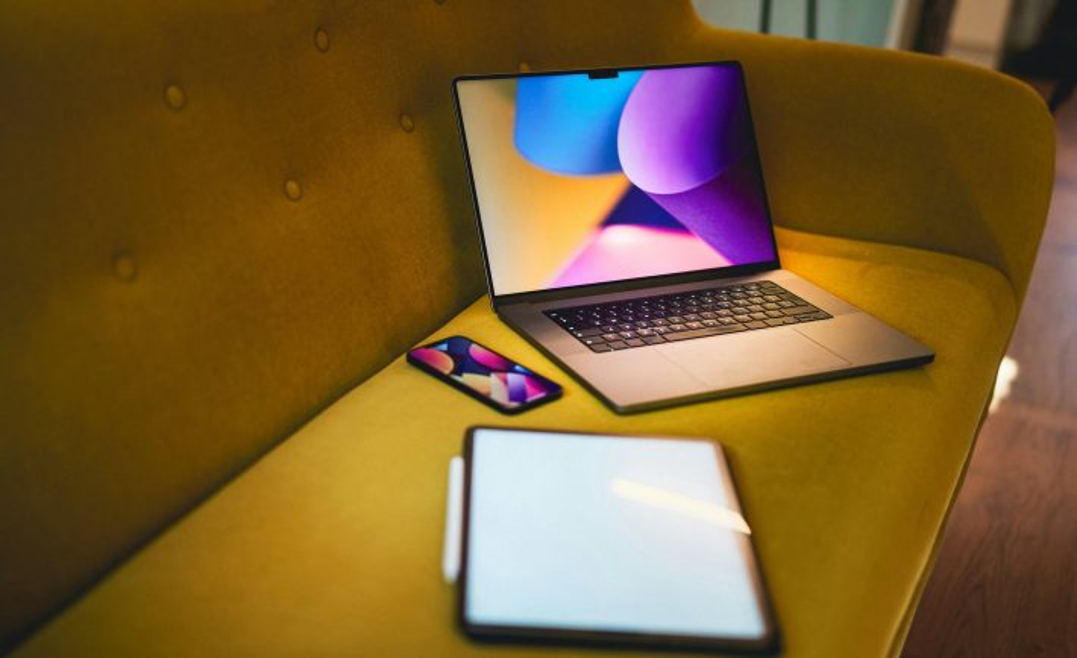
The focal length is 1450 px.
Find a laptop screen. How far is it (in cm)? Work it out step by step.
Location: (615, 175)
Edge pixels: (472, 172), (760, 178)
Size in the image = sqrt((760 - 472)^2 + (178 - 172)^2) = 288 px
True size ≈ 29.4 cm
Distance from the camera = focal length * true size / size in the image = 1450 * 29.4 / 288 = 148.0 cm
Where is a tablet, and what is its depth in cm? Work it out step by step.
Location: (607, 543)
Edge pixels: (464, 510), (762, 579)
Size in the image = sqrt((762 - 464)^2 + (579 - 510)^2) = 306 px
True size ≈ 23.3 cm
Distance from the camera = focal length * true size / size in the image = 1450 * 23.3 / 306 = 110.4 cm
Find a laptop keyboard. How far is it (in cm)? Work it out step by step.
Location: (683, 314)
Edge pixels: (549, 317), (828, 314)
Size in the image = sqrt((828 - 549)^2 + (317 - 314)^2) = 279 px
True size ≈ 27.2 cm
Distance from the camera = focal length * true size / size in the image = 1450 * 27.2 / 279 = 141.4 cm
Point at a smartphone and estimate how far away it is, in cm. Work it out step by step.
Location: (484, 375)
Edge pixels: (414, 349), (554, 399)
Size in the image = sqrt((554 - 414)^2 + (399 - 349)^2) = 149 px
True size ≈ 13.4 cm
Distance from the camera = focal length * true size / size in the image = 1450 * 13.4 / 149 = 130.4 cm
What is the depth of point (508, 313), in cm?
141.4
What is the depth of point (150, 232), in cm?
118.2
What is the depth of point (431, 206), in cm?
145.4
